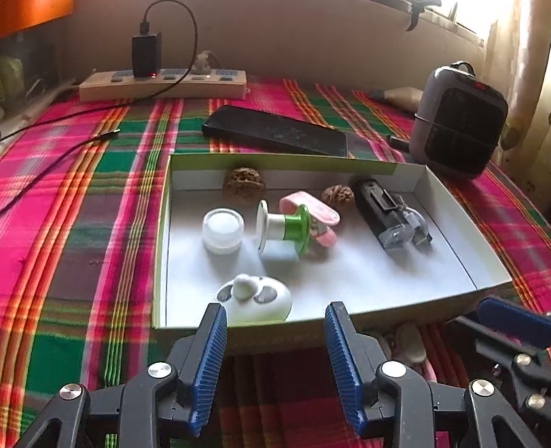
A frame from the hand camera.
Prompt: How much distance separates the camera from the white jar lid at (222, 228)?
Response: About 194 mm.

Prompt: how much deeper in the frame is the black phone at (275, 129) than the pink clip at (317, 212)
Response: About 121 mm.

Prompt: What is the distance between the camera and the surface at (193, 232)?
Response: About 212 mm.

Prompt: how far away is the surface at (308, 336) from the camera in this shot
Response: About 146 mm.

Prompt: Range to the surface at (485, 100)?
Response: About 279 mm.

